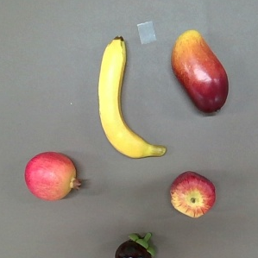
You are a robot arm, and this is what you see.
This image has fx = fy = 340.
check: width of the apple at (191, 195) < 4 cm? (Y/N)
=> N
